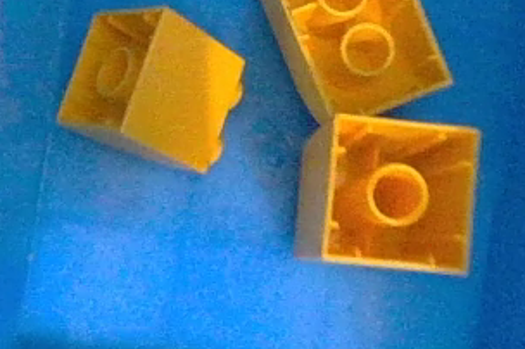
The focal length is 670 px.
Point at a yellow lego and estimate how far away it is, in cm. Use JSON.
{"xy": [152, 92], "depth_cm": 16.0}
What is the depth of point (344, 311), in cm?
18.4
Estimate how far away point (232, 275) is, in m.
0.18
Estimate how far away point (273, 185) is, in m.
0.18
